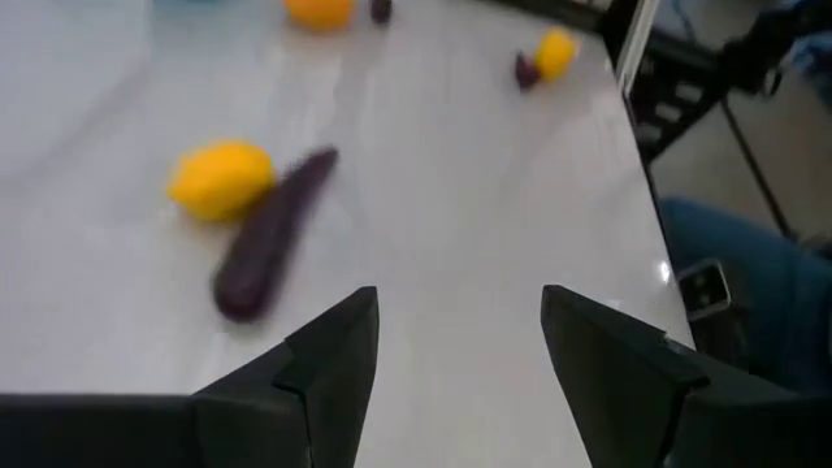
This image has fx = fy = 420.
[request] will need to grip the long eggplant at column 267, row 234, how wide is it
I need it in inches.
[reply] 1.4 inches
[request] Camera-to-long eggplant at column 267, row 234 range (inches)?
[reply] 10.4 inches
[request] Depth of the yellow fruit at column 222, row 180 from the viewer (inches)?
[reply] 10.6 inches
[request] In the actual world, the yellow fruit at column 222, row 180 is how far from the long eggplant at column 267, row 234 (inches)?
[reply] 1.9 inches
